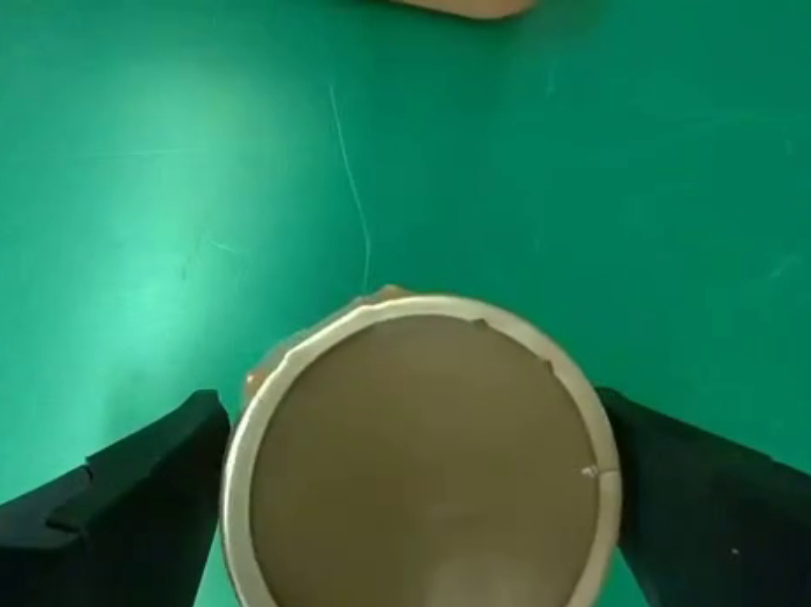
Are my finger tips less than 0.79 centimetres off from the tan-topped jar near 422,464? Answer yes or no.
no
